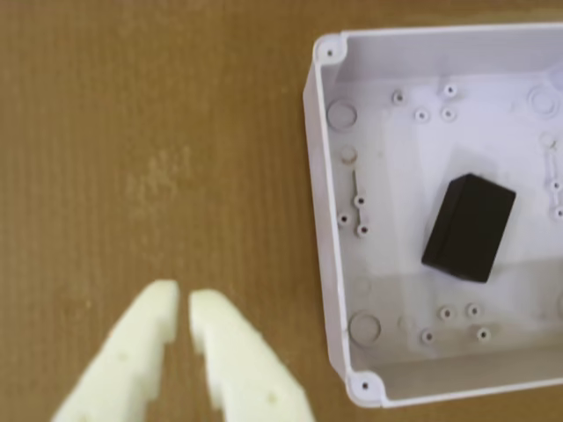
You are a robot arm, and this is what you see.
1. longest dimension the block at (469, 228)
Approximately 0.037 m.
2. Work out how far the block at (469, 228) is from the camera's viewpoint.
Approximately 0.277 m.
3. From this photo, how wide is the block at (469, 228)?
Approximately 0.025 m.
